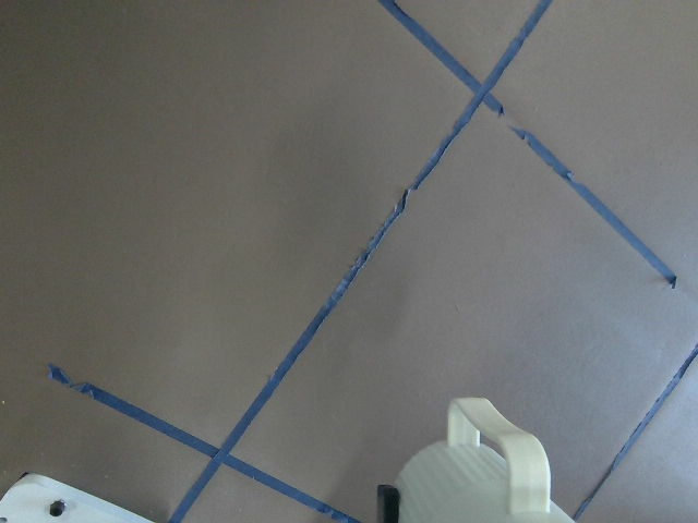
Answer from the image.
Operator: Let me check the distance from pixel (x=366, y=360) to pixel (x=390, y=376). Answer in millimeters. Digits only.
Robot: 31
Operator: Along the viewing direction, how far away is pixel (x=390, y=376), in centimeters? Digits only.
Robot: 48.3
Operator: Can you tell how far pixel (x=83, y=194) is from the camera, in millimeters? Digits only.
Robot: 385
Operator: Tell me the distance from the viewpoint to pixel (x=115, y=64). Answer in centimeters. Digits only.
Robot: 37.3
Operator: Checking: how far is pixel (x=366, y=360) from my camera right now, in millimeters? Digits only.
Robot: 473
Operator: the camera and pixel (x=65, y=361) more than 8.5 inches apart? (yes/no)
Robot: Yes
